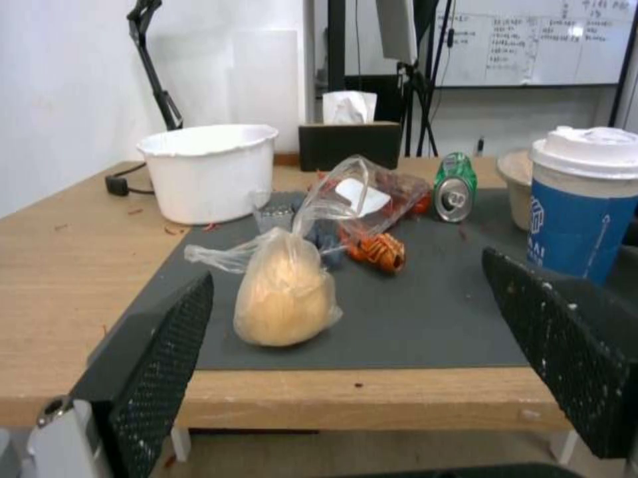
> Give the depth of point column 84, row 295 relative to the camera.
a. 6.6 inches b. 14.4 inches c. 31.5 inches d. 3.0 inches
b
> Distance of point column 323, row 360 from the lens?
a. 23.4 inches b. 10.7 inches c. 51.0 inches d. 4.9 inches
b
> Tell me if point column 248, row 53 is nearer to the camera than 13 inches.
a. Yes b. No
b
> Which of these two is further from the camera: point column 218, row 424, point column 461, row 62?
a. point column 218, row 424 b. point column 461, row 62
b
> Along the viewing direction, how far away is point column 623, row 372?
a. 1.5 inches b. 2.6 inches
b
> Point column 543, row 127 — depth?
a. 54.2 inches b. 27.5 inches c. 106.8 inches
c
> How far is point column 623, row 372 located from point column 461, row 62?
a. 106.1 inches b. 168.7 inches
a
